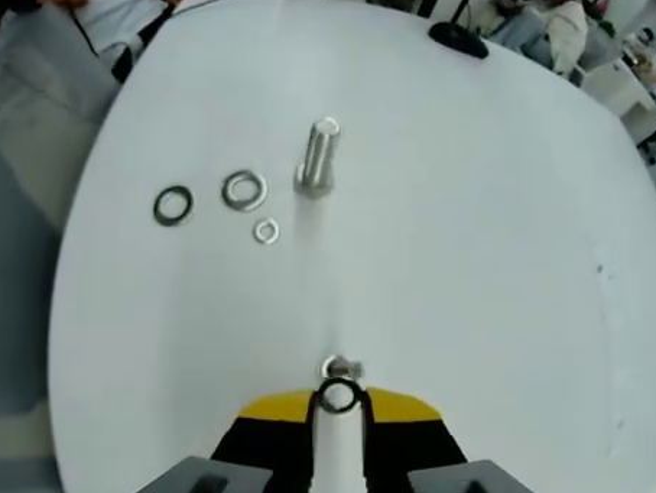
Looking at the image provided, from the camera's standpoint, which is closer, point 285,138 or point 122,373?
point 122,373

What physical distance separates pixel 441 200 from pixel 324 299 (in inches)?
5.57

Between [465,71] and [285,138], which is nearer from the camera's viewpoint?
[285,138]

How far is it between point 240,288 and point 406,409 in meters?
0.148

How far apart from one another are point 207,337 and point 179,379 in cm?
3.6

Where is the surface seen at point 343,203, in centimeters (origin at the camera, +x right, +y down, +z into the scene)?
(1.2, -3.5, 24.3)

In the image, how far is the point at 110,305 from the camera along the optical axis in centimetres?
18.1

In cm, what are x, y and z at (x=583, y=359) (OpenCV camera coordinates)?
(27.8, 12.0, 23.0)

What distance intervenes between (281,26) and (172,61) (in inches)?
6.05

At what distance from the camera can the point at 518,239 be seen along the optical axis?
265mm

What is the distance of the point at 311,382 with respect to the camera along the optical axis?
188mm

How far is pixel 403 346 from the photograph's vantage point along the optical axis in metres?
0.208

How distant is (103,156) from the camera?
224 mm

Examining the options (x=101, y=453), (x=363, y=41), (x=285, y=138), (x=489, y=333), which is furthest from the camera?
(x=363, y=41)

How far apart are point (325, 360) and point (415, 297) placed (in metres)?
0.083

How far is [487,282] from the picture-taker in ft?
0.786

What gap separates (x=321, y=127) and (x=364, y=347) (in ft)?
0.489

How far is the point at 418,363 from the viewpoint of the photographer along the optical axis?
0.671 feet

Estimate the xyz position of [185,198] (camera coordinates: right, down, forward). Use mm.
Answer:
(-112, -38, 222)

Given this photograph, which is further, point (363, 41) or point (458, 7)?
point (458, 7)

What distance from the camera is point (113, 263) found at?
192 millimetres

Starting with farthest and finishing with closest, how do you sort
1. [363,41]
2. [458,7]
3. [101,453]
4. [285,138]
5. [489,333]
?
[458,7] → [363,41] → [285,138] → [489,333] → [101,453]

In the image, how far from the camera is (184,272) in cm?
20.1
